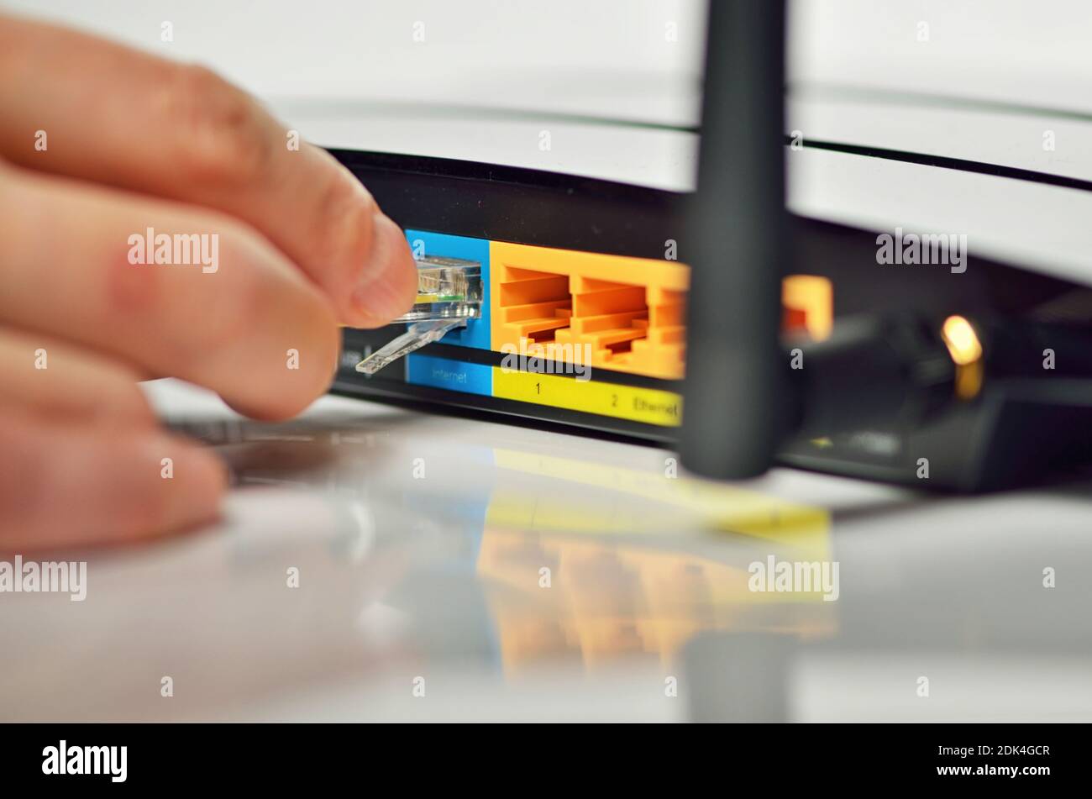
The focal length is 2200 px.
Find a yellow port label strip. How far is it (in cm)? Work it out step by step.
Pixel: (589, 397)
Edges: (492, 380), (680, 411)
Span in pixels = √((680 - 492)² + (411 - 380)²) = 191 px
Real span ≈ 2.4 cm
Distance = focal length · real span / span in pixels = 2200 · 2.4 / 191 = 27.6 cm
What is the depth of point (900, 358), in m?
0.227
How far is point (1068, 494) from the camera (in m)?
0.254
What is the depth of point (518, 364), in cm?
28.4
